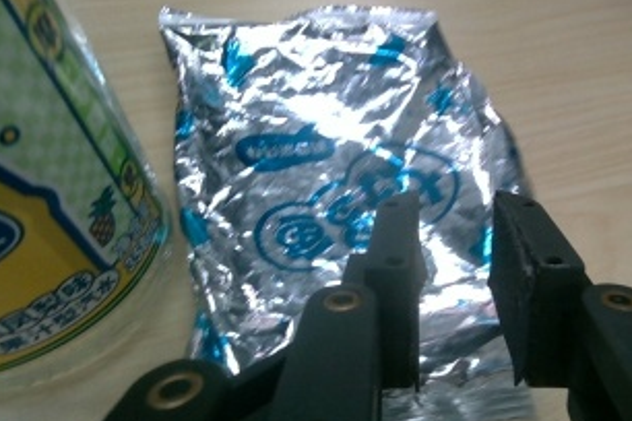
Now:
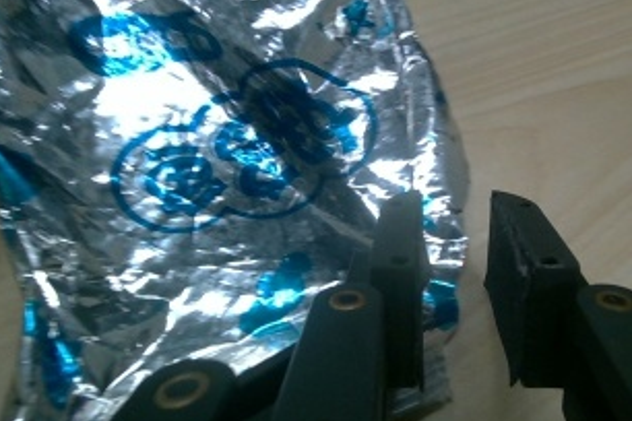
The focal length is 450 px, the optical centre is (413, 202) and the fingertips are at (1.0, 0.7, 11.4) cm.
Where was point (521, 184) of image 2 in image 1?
[598, 264]
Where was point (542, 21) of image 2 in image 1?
[610, 122]
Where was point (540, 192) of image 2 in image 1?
[614, 273]
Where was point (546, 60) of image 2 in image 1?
[614, 157]
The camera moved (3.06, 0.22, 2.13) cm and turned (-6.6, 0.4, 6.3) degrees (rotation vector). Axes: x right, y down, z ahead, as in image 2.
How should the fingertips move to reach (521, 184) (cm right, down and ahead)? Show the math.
In image 1: (598, 264)
Lens distortion: small
Corrected for the turn = (598, 264) rotated by (6.6, -0.4, -6.3) degrees = (596, 192)
Disparity in x = 596 - 521 = 75 px
Pixels from centre = 596 - 413 = 183 px
Depth = (focal length * move right - pixels from centre * move ahead) / disparity = (450 * 3.06 - 183 * 2.13) / 75 = (1377 - 389.79) / 75 = 987.21 / 75 = 13.2 cm
Right of the camera = (x - centre x) * depth / focal length = (521 - 413) * 13.2 / 450 = 3.2 cm
Down from the camera = (y - centre y) * depth / focal length = (184 - 202) * 13.2 / 450 = -0.5 cm
From the fingertips = (right, down, depth) - fingertips = (3.2, -0.5, 13.2) - (1.0, 0.7, 11.4) = (2.2, -1.2, 1.8) cm
Between the fingers? no
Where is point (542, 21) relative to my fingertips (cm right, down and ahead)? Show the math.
In image 1: (610, 122)
Lens distortion: small
Corrected for the turn = (610, 122) rotated by (6.6, -0.4, -6.3) degrees = (599, 46)
Disparity in x = 599 - 542 = 57 px
Pixels from centre = 599 - 413 = 186 px
Depth = (focal length * move right - pixels from centre * move ahead) / disparity = (450 * 3.06 - 186 * 2.13) / 57 = (1377 - 396.18) / 57 = 980.82 / 57 = 17.2 cm
Right of the camera = (x - centre x) * depth / focal length = (542 - 413) * 17.2 / 450 = 4.9 cm
Down from the camera = (y - centre y) * depth / focal length = (21 - 202) * 17.2 / 450 = -6.9 cm
From the fingertips = (right, down, depth) - fingertips = (4.9, -6.9, 17.2) - (1.0, 0.7, 11.4) = (3.9, -7.6, 5.8) cm
Between the fingers? no
